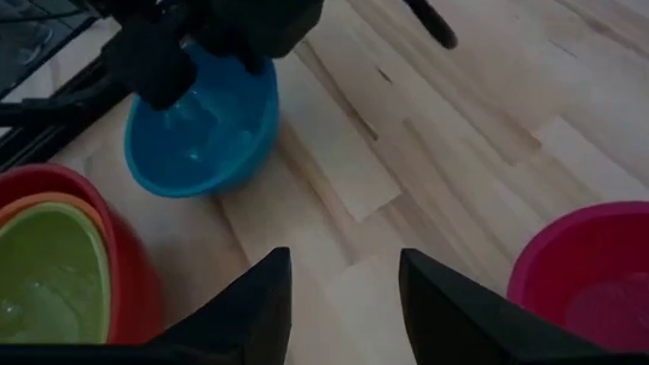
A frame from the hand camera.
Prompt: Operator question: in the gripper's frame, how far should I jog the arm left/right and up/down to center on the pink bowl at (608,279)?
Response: 160 millimetres to the right; 68 millimetres down.

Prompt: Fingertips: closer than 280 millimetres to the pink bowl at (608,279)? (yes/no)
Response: Yes.

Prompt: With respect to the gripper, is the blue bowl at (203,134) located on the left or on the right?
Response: Left.

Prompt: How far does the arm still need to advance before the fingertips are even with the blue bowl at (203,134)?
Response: 265 millimetres.

